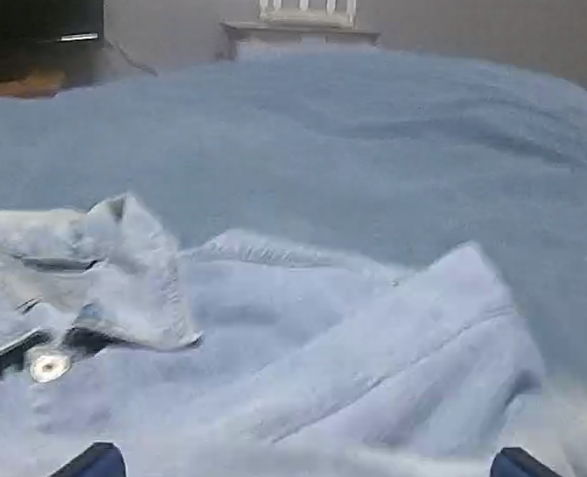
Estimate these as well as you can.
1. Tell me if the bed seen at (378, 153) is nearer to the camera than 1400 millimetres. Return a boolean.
True
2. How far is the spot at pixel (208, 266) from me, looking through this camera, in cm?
42.2 centimetres
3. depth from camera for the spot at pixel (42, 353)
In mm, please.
333 millimetres
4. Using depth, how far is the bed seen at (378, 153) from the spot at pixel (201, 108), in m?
0.231 metres
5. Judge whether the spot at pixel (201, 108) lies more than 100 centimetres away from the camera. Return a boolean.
False
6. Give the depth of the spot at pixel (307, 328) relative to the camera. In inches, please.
14.5 inches
